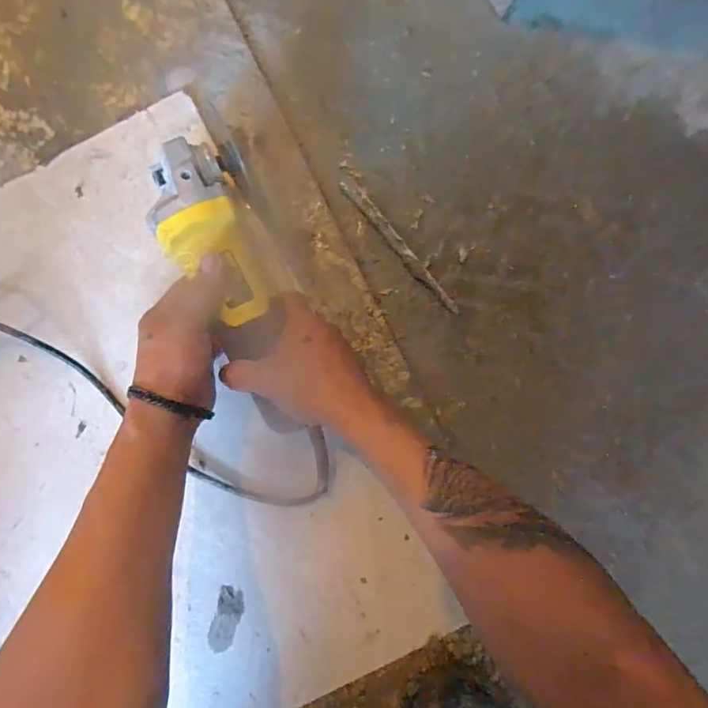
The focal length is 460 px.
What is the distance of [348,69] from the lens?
1.602 feet

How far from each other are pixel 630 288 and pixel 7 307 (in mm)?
620

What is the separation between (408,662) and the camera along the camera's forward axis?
446 millimetres

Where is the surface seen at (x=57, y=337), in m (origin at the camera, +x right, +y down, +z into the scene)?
(-0.296, -0.017, 0.449)

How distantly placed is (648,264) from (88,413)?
1.899 feet

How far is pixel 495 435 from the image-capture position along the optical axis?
0.47 meters

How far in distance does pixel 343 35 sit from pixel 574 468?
0.51 meters

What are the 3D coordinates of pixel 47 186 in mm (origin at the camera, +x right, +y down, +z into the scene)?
(-307, -167, 453)

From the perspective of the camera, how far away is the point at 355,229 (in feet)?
1.55

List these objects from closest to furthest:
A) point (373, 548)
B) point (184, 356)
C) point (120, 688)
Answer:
point (120, 688)
point (184, 356)
point (373, 548)

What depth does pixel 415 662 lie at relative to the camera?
44.2cm

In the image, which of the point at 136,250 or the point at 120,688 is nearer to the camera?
the point at 120,688

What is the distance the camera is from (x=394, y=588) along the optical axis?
44.2 centimetres

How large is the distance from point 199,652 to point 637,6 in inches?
31.01

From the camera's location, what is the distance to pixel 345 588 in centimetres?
44.1

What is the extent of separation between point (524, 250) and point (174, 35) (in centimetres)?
42.9

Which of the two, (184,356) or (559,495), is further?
(559,495)

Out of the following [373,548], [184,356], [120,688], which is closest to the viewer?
[120,688]

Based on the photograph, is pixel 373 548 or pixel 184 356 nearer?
pixel 184 356

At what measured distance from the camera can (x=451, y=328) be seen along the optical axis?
0.47m

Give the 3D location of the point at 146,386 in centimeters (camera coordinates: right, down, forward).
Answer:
(-15.0, 2.4, 32.7)

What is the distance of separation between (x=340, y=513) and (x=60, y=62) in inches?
21.43

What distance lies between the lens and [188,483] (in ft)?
1.45
